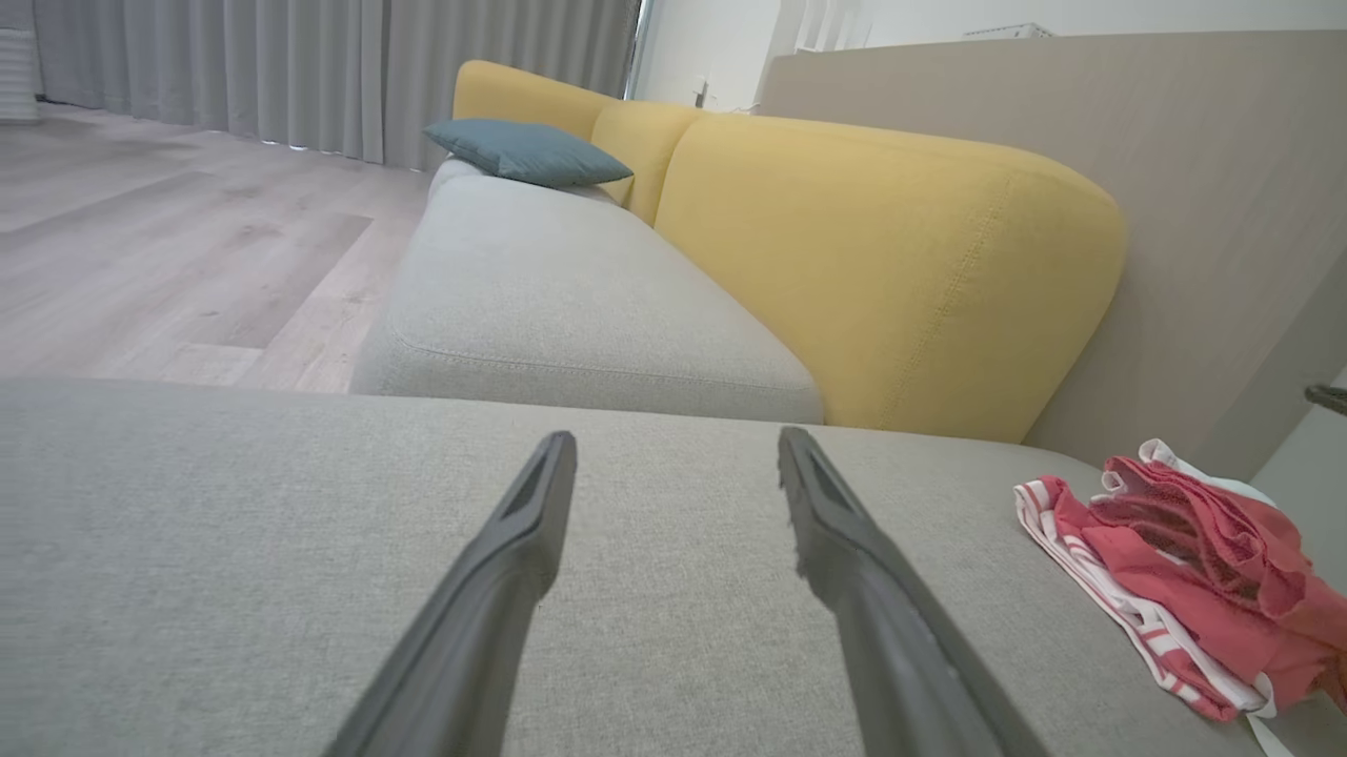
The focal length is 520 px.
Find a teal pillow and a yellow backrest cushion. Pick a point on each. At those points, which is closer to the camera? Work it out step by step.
Teal pillow: at (530, 154), depth ≈ 145.2 cm
Yellow backrest cushion: at (913, 250), depth ≈ 62.7 cm
Comparison: 62.7 < 145.2
Closer: yellow backrest cushion
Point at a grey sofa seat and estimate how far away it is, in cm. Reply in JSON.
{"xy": [240, 524], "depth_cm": 21.9}
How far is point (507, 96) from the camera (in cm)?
236.7
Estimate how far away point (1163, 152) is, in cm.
64.5
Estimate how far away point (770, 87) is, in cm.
161.8
